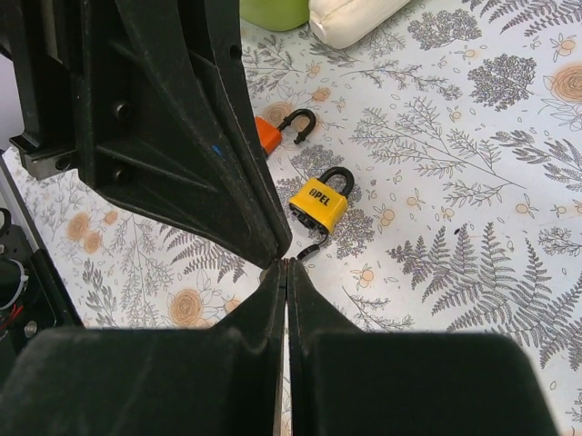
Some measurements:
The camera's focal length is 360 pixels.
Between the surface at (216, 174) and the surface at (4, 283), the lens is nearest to the surface at (216, 174).
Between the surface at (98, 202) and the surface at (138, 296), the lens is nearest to the surface at (138, 296).
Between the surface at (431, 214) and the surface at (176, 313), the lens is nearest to the surface at (431, 214).
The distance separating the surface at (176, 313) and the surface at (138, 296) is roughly 6 cm.
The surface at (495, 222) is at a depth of 30 cm.
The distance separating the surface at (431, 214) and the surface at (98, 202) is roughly 41 cm.
